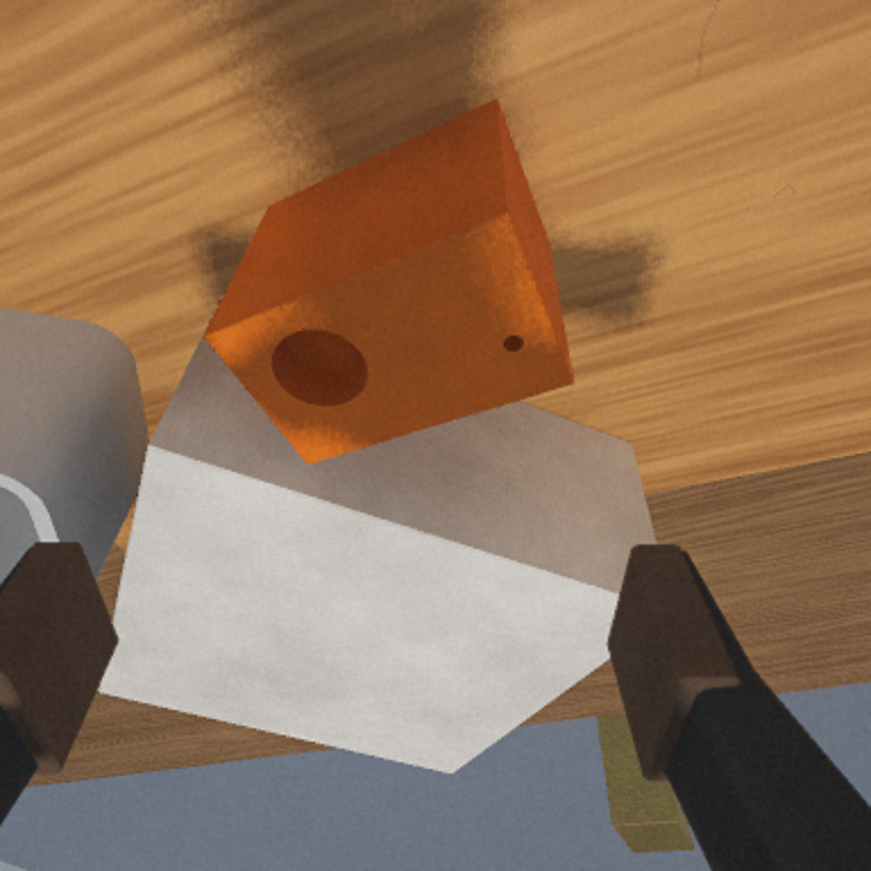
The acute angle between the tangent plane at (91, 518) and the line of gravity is 0°.
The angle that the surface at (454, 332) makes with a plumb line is 90°.
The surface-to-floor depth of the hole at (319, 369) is 0.6 inches.
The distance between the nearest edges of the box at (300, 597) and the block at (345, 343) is 0.2 inches.
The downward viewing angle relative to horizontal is 46°.
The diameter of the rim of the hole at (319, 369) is 1.0 inches.
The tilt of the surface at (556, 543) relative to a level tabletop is 90°.
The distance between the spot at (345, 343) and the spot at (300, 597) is 3.8 inches.
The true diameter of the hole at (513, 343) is 0.2 inches.
